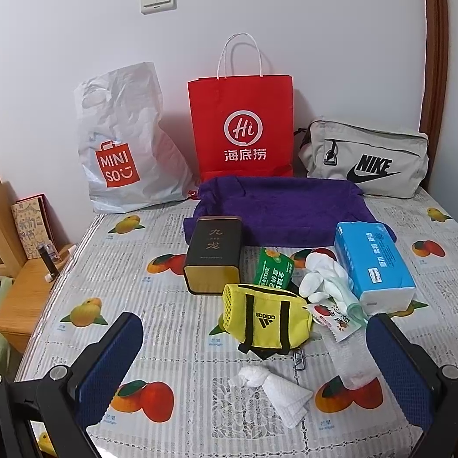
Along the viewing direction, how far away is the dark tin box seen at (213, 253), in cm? 37.1 cm.
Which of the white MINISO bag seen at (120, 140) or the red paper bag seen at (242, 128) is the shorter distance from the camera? The white MINISO bag.
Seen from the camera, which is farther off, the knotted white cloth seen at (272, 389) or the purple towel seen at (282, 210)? The purple towel.
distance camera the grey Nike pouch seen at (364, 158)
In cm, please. 58.6 cm.
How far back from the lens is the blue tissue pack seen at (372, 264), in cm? 35.1 cm.
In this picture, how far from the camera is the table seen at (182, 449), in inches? 8.3 in.
